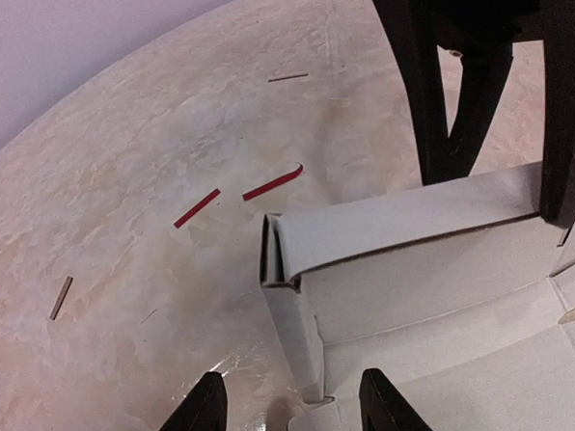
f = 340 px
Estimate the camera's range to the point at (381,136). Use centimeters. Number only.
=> 21.9
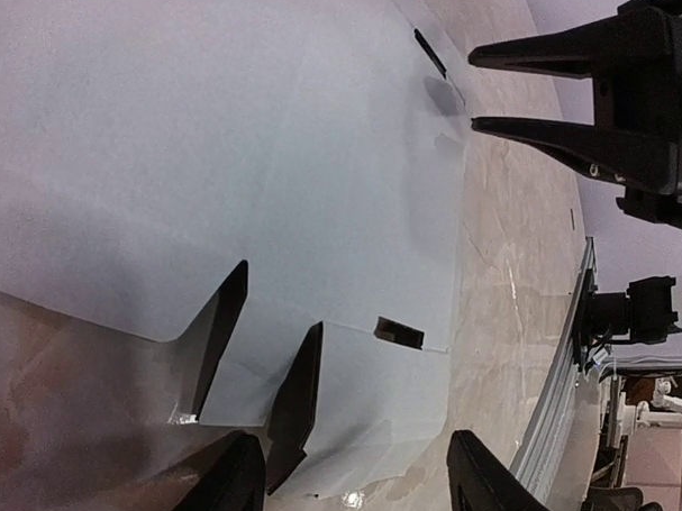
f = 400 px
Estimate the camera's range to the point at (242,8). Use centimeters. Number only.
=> 10.3
